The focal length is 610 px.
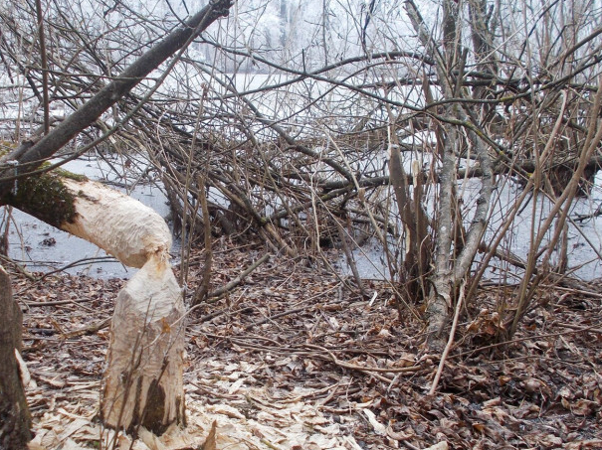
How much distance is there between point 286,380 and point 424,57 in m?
2.60

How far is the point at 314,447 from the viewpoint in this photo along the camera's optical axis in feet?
8.40

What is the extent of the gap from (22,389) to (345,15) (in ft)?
16.4

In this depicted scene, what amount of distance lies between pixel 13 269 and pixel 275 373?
10.2 ft

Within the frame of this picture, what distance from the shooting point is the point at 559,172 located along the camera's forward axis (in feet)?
20.1

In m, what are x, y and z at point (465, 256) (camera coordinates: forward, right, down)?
(3.79, 0.97, 0.20)

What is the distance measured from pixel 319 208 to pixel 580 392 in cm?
356

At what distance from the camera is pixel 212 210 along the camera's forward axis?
708 cm

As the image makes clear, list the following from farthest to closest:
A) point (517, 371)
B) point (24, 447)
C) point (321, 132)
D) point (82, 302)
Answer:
point (321, 132)
point (82, 302)
point (517, 371)
point (24, 447)

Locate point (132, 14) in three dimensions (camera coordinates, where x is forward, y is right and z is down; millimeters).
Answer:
(5154, -1452, -1814)

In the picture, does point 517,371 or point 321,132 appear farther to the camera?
point 321,132

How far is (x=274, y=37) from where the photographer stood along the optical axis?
5.97 metres

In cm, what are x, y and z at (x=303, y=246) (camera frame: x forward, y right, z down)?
(631, 2, 23)

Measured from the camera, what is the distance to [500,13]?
15.9 feet

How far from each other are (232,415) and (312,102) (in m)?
3.03

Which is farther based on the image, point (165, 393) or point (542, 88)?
point (542, 88)

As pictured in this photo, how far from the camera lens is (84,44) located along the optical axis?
4543mm

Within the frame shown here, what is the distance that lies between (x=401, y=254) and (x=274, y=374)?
1578 mm

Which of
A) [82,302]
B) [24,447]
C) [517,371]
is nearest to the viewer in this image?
[24,447]

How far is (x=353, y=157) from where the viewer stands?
21.7 feet

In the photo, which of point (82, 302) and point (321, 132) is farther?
point (321, 132)

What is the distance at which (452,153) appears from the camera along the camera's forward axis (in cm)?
419

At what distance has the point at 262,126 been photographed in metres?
6.38
